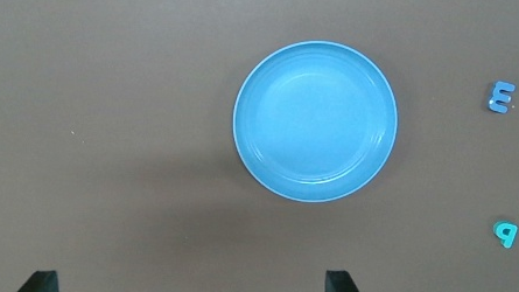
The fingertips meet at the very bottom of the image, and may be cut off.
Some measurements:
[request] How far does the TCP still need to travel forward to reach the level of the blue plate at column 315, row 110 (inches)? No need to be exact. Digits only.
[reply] 16
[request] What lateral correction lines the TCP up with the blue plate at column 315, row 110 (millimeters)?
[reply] right 126
